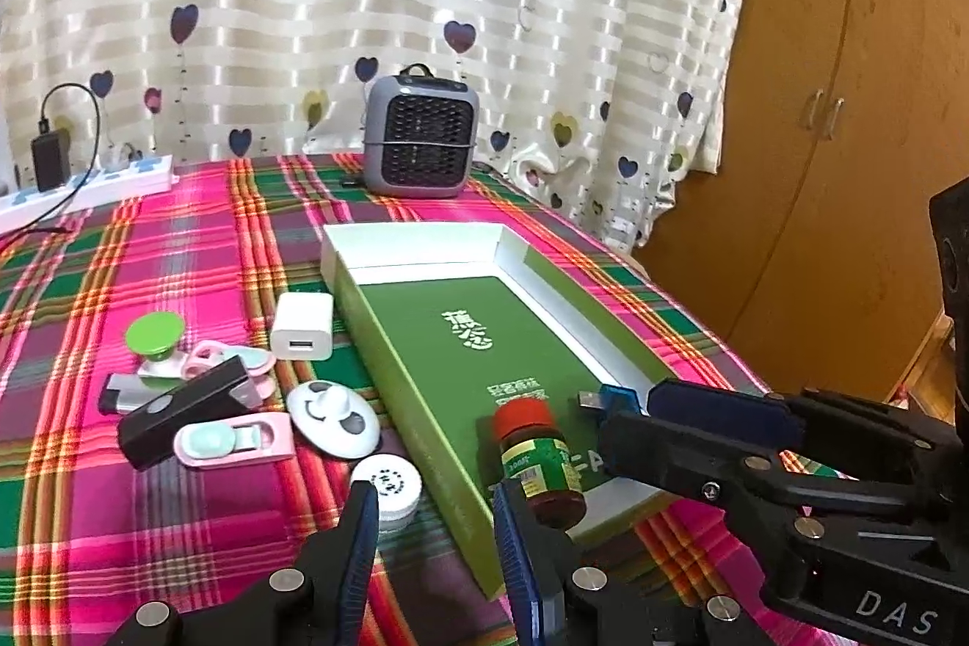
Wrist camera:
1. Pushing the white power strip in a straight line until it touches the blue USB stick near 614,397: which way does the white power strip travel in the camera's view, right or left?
right
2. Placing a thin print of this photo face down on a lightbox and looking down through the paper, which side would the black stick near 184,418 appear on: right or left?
right
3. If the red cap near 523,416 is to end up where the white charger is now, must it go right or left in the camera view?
left
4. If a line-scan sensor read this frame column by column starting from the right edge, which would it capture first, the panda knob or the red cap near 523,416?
the red cap
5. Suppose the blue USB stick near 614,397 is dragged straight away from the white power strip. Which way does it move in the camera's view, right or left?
right
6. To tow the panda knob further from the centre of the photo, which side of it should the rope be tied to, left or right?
left
